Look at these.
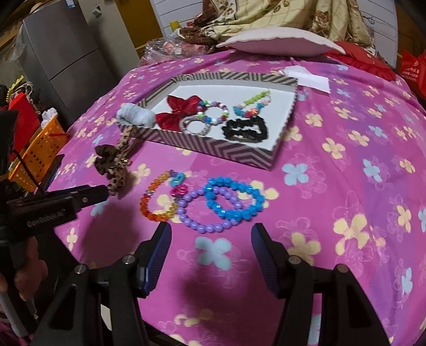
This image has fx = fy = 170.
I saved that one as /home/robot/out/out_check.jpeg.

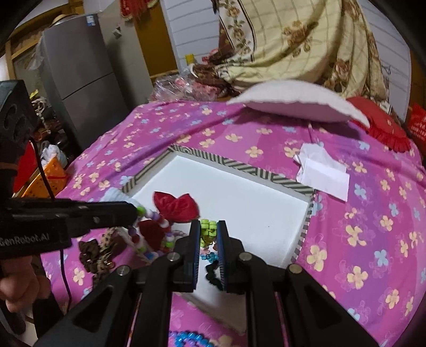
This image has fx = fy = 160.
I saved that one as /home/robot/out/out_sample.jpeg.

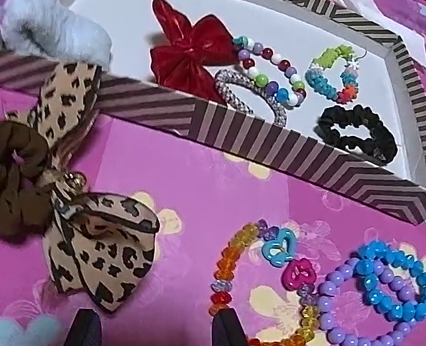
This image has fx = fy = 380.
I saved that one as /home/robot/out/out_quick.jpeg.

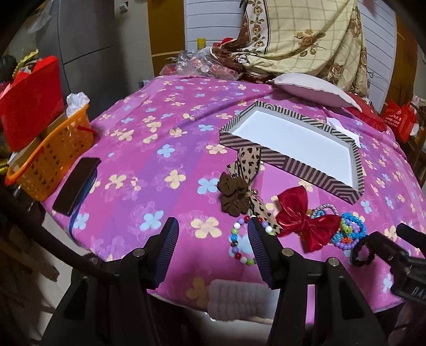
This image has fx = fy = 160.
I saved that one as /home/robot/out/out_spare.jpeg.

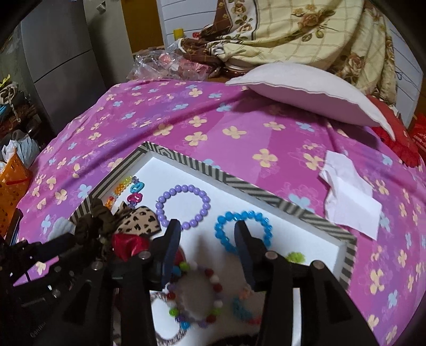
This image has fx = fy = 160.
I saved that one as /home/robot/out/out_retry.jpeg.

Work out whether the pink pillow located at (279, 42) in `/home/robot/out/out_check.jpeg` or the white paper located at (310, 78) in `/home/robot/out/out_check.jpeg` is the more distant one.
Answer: the pink pillow
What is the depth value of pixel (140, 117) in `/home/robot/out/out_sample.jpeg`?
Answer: 67.2cm
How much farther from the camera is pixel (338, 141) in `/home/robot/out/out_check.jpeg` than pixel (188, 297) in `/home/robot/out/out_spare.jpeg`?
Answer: 5.1cm
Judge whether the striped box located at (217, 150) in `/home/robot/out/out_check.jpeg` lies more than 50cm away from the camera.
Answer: no
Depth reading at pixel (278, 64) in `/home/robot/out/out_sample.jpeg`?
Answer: 60.7cm
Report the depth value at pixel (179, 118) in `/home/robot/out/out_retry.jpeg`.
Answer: 33.0cm
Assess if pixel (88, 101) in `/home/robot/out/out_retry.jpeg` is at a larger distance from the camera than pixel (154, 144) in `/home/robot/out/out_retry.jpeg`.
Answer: yes
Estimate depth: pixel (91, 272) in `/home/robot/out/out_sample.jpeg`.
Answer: 20.2cm
